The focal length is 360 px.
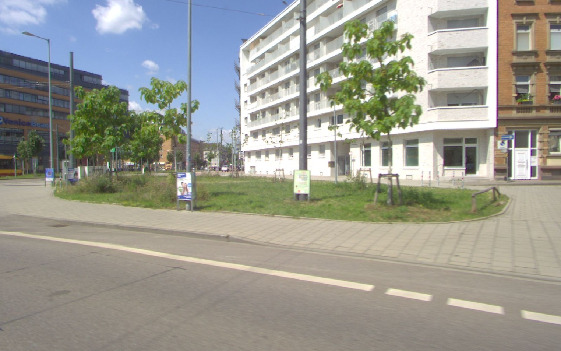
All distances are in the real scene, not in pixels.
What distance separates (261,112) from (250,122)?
386 centimetres

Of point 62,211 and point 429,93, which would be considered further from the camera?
point 429,93

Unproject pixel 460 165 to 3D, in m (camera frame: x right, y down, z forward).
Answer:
(16.18, -0.90, 33.68)

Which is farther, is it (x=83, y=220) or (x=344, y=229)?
(x=83, y=220)

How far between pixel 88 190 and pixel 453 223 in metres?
17.0

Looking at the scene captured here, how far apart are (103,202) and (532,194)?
1954 cm

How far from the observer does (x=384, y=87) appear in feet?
36.1

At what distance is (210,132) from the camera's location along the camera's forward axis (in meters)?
46.7

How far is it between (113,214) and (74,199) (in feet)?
17.6

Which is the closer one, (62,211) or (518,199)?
(62,211)

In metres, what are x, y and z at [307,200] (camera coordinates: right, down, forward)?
(1.01, 0.92, 14.01)

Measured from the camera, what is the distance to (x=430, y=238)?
25.8 feet

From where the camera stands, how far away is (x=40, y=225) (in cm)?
1007

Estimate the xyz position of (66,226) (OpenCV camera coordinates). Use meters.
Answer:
(-6.10, 1.40, 9.96)

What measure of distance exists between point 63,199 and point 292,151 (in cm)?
3580

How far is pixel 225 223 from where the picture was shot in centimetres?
976

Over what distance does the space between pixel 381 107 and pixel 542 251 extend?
5.33 m

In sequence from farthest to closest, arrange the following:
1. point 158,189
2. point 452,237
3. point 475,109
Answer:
point 475,109 > point 158,189 > point 452,237

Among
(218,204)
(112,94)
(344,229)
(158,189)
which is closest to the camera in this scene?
(344,229)

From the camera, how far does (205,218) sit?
34.1 ft

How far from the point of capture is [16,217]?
11.1 meters

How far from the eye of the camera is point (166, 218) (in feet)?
34.4

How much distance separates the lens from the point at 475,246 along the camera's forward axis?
7.18m
